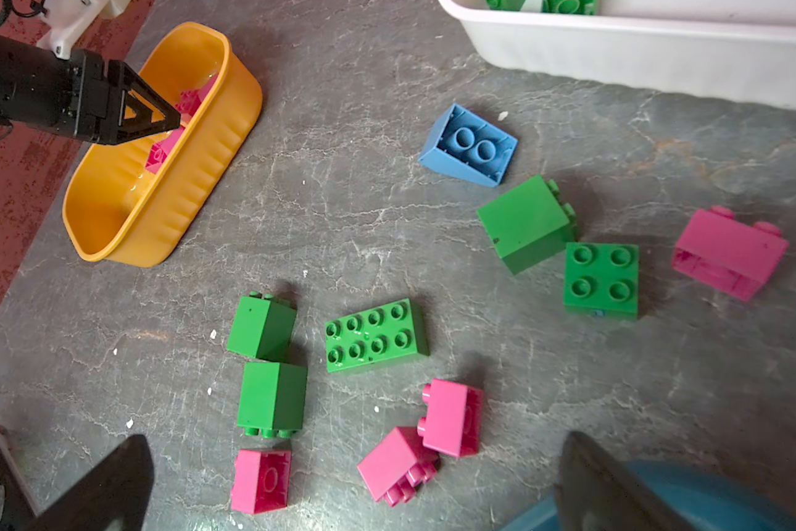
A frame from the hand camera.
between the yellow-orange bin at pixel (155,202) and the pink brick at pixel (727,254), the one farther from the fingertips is the yellow-orange bin.
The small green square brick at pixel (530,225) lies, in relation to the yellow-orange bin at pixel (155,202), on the right side of it in the image.
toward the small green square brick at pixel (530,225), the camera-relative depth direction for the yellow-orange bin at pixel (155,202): closer
